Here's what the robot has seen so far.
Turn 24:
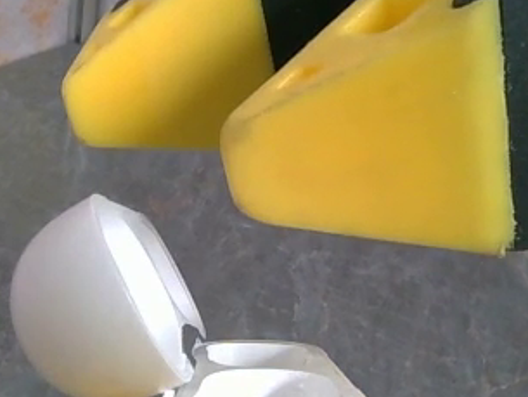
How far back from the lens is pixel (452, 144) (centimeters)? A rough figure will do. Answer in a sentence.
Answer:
Pixel (452, 144) has a depth from the camera of 9 cm.
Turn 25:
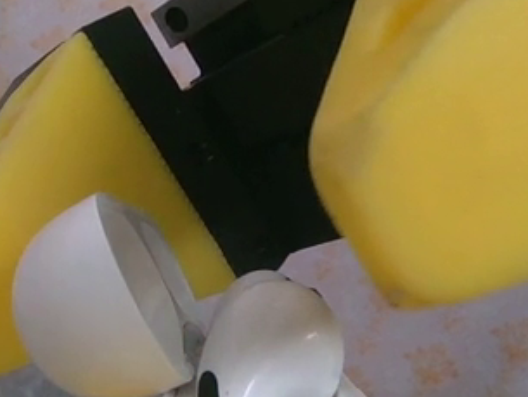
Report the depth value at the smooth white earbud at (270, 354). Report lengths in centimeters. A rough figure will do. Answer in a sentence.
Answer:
In camera coordinates, the smooth white earbud at (270, 354) has a depth of 7 cm.
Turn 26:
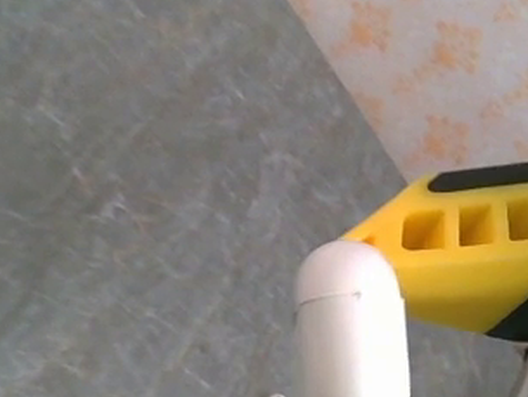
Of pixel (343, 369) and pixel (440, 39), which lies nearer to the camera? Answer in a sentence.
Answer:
Of pixel (343, 369) and pixel (440, 39), the shallower in depth is pixel (343, 369).
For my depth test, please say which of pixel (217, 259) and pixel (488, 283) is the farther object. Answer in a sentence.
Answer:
Looking at pixel (217, 259) and pixel (488, 283), the one further back is pixel (217, 259).
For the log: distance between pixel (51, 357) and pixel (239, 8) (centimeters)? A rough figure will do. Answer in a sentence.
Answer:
The real-world distance between pixel (51, 357) and pixel (239, 8) is approximately 39 cm.
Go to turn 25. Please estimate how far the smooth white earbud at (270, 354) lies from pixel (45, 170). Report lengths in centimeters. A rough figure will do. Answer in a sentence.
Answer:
From the smooth white earbud at (270, 354) to pixel (45, 170) it is 6 cm.
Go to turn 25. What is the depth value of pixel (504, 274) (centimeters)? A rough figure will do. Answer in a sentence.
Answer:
From where the picture was taken, pixel (504, 274) is about 5 cm away.
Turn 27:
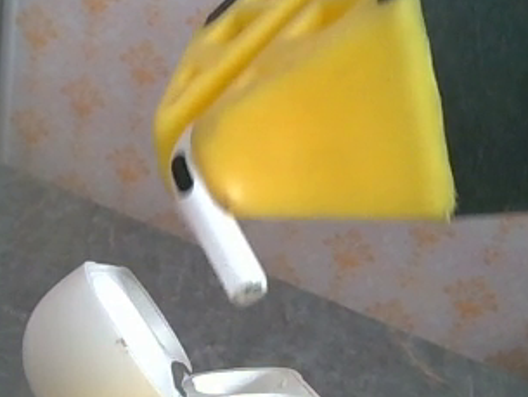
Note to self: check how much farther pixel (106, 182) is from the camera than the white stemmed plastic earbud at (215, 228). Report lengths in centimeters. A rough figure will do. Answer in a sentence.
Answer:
With the white stemmed plastic earbud at (215, 228) set to zero depth, pixel (106, 182) sits at 74 cm.
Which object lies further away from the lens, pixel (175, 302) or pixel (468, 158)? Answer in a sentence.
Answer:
In terms of distance to the camera, between pixel (175, 302) and pixel (468, 158) the larger belongs to pixel (175, 302).
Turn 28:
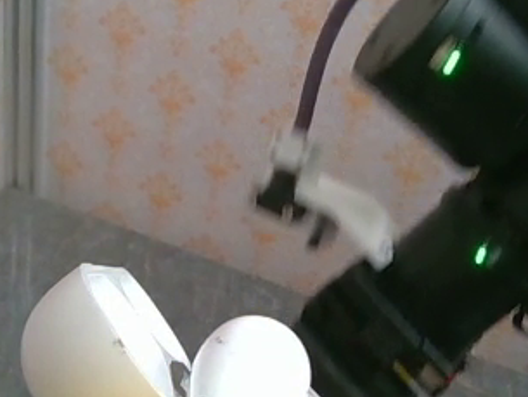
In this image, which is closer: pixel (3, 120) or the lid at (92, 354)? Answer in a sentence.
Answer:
Between pixel (3, 120) and the lid at (92, 354), the one that comes first in depth is the lid at (92, 354).
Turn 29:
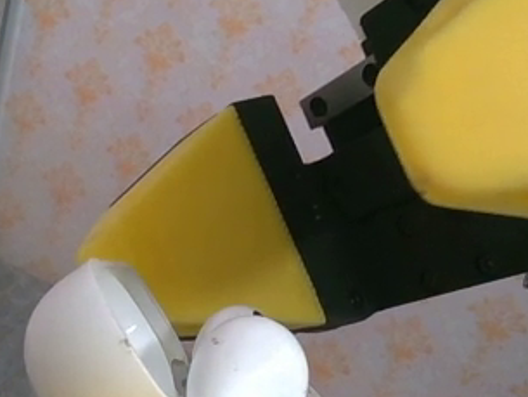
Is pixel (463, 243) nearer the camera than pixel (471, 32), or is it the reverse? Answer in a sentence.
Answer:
Comparing pixel (463, 243) and pixel (471, 32), the smaller distance from the camera belongs to pixel (471, 32).
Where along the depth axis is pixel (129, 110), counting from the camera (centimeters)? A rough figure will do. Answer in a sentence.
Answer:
Along the camera's viewing axis, pixel (129, 110) is 75 cm out.
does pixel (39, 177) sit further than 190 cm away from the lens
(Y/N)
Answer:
N
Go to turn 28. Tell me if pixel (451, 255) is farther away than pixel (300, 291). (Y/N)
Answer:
N
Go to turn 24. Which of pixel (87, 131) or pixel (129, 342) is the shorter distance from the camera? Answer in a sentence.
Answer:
Of pixel (87, 131) and pixel (129, 342), the camera is closer to pixel (129, 342).
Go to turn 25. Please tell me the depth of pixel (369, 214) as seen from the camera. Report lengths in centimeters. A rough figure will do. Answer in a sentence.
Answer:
Measured from the camera, pixel (369, 214) is 4 cm away.
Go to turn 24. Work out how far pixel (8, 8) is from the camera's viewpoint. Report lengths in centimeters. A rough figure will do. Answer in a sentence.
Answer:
Relative to the camera, pixel (8, 8) sits at a depth of 75 cm.
